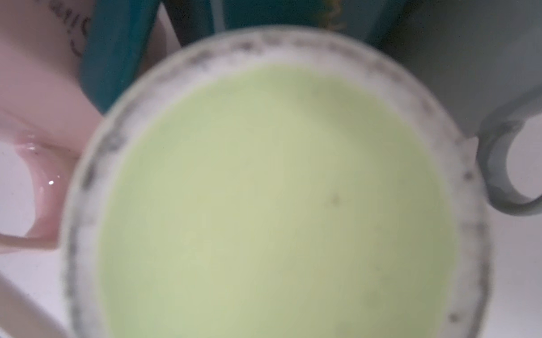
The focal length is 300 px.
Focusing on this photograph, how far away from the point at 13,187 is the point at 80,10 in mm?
95

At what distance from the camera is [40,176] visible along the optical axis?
0.393 feet

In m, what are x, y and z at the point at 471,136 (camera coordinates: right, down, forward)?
(0.088, -0.012, 0.132)

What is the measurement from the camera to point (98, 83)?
8.6 centimetres

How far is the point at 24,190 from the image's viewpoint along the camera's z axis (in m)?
0.14

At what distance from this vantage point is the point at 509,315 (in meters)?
0.14

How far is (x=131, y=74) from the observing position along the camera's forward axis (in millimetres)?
82

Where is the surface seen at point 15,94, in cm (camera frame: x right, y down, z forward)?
(-6.6, -1.7, 8.4)

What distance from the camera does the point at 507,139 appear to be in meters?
0.13

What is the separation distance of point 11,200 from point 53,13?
0.10 meters

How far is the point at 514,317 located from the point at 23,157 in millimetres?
227

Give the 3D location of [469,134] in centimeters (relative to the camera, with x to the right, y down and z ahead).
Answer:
(8.4, -1.3, 12.8)

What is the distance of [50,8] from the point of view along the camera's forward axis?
0.263 feet

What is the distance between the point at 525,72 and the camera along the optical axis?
0.09 m

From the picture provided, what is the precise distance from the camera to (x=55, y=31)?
0.08 meters
